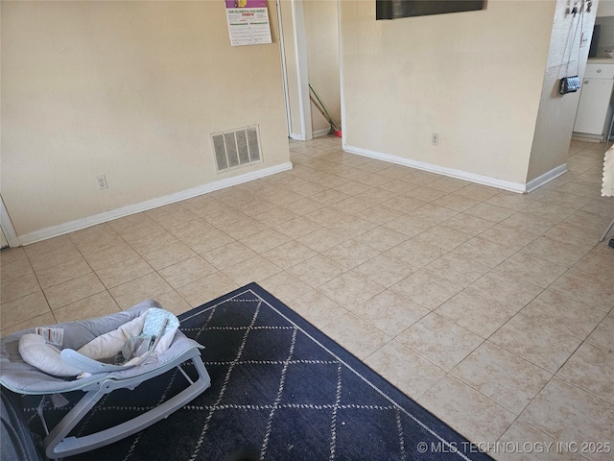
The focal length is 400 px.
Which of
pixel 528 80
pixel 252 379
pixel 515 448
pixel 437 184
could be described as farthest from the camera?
pixel 437 184

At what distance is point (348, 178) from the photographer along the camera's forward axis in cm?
408

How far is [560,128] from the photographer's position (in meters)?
3.47

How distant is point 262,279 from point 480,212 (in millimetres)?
1843

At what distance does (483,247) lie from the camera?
2.64 metres

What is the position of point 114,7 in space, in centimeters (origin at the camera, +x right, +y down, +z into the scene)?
(-148, -171, 304)

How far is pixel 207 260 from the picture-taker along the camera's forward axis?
107 inches

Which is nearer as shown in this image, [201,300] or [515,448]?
[515,448]

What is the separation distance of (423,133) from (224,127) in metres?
1.99

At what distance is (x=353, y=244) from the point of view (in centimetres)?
278

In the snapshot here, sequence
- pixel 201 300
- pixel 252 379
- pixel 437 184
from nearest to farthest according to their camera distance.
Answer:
pixel 252 379
pixel 201 300
pixel 437 184

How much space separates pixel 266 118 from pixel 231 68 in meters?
0.61

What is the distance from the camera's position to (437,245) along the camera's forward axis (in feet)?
8.85

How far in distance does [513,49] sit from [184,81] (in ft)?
8.98

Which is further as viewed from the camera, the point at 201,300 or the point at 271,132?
the point at 271,132

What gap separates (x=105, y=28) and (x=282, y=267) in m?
2.32

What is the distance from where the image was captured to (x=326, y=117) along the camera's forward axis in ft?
19.2

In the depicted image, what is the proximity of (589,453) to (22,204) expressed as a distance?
371 cm

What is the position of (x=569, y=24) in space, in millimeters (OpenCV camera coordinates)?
(1985, -1557, 2992)

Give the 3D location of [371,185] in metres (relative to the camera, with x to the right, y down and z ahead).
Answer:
(0.63, -0.43, 3.83)

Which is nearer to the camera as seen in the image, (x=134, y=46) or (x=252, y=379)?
(x=252, y=379)

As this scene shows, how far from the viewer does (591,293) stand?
2.13 meters

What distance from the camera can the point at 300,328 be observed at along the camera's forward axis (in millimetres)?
2020
